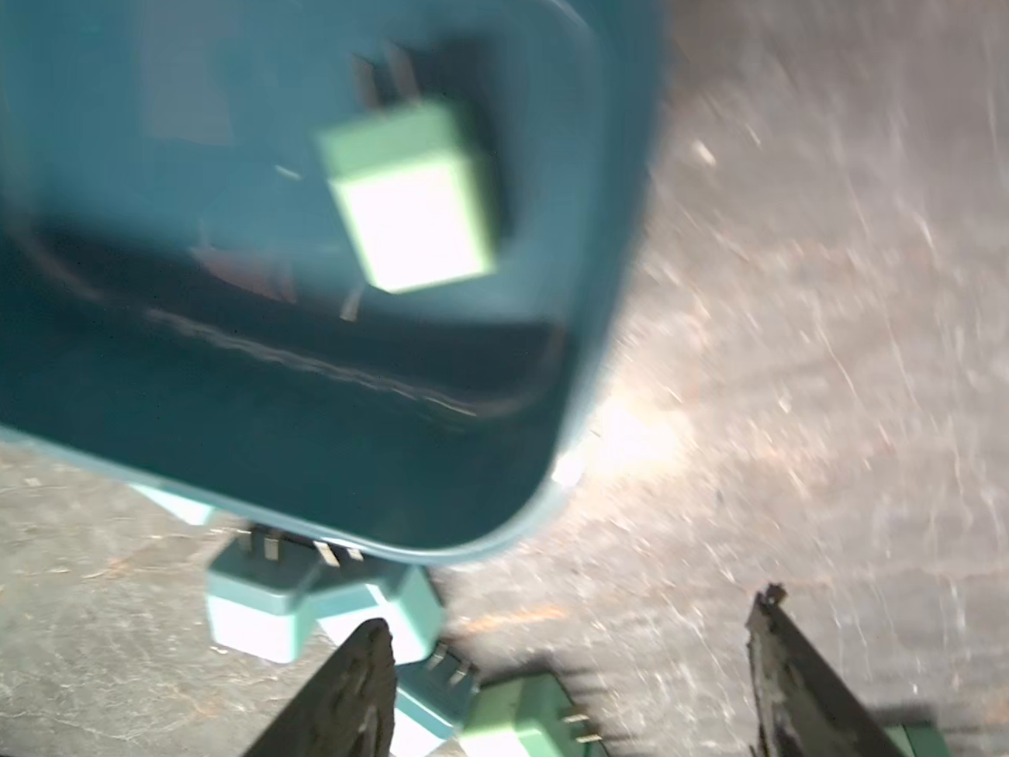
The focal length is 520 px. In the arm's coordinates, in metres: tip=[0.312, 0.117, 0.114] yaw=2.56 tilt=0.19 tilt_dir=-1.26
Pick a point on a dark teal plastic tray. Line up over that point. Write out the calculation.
Dark teal plastic tray: at (97, 280)
Going straight down, the gripper lands at: (612, 412)
Error right in the picture ≈ -0.209 m
Error up in the picture ≈ 0.041 m
Picture right, in the arm's axes = (cos(yaw), sin(yaw)) = (cos(2.56), sin(2.56)) = (-0.836, 0.549)
Picture up, in the arm's axes = (-sin(yaw), cos(yaw)) = (-0.549, -0.836)
Move = error right * picture right + error up * picture up = -0.209 * (-0.836, 0.549) + 0.041 * (-0.549, -0.836) = (0.152, -0.149) m
Target = tip + move = (0.312, 0.117) + (0.152, -0.149) = (0.464, -0.032) m
Length of the move = sqrt(0.152^2 + (-0.149)^2) = 0.213 m
Lined up before the move (within 0.02 m)? 0.213 >= 0.02, so no
